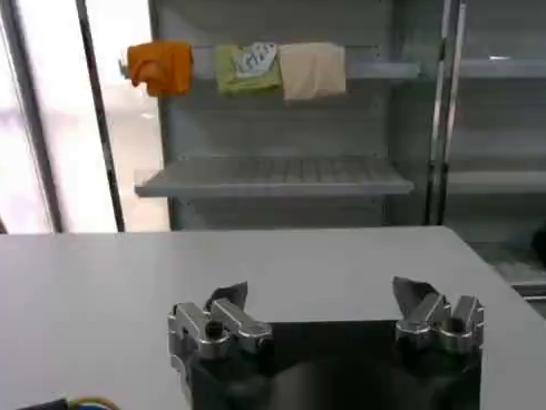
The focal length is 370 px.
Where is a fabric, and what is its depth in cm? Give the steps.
Pixel: (311, 60)
Endpoints: (282, 72), (345, 69)
Apparent span = √((345 − 282)² + (72 − 69)²) = 63 px
Physical span ≈ 18.5 cm
Depth = focal length × physical span ÷ apparent span = 370 × 18.5 ÷ 63 = 108.7 cm
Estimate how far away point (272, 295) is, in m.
0.468
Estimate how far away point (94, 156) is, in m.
1.773
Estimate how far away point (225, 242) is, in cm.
62.2
